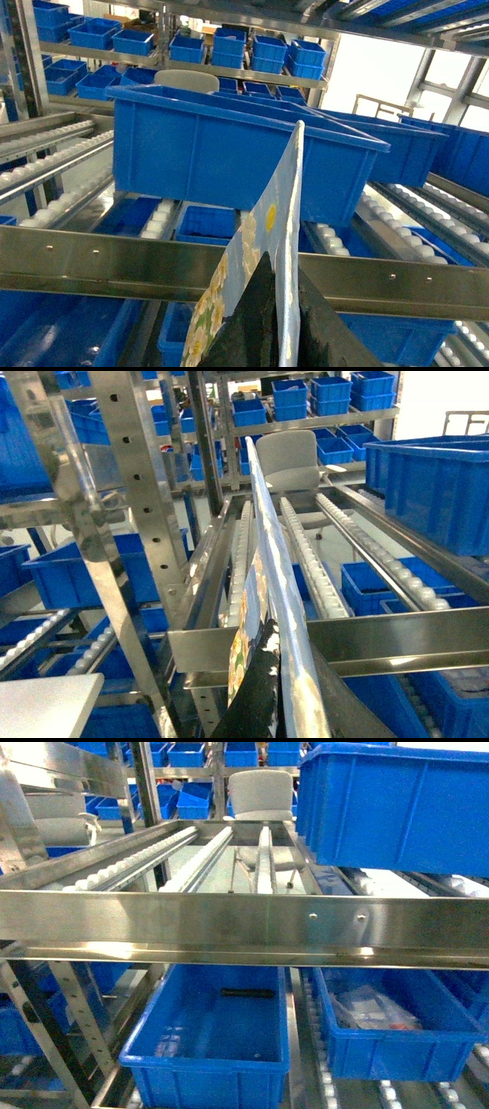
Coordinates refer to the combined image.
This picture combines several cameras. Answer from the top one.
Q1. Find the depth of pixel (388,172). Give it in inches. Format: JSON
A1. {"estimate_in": 34.7}

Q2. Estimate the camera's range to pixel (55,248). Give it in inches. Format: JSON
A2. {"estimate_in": 15.6}

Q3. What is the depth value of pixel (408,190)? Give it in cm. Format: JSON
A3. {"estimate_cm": 97.8}

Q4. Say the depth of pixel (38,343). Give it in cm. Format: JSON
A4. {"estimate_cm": 86.3}

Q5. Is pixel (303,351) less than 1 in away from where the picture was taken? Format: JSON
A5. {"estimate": false}

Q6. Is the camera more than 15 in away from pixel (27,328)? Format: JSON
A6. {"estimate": true}

